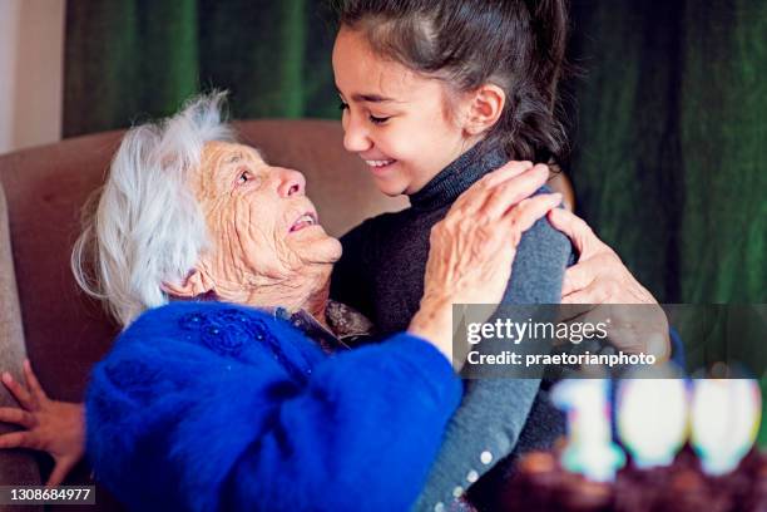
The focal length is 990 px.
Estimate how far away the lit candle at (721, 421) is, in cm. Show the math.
Edges: (721, 378), (721, 475)
True size ≈ 11.4 cm
Apparent size = 475 - 378 = 97 px
Depth = focal length · true size / apparent size = 990 · 11.4 / 97 = 116.4 cm
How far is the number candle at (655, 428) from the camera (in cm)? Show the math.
Edges: (651, 378), (651, 467)
True size ≈ 10.5 cm
Apparent size = 467 - 378 = 89 px
Depth = focal length · true size / apparent size = 990 · 10.5 / 89 = 116.8 cm
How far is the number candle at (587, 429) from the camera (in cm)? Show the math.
Edges: (579, 378), (596, 481)
True size ≈ 12.4 cm
Apparent size = √((596 - 579)² + (481 - 378)²) = 104 px
Depth = focal length · true size / apparent size = 990 · 12.4 / 104 = 118.0 cm
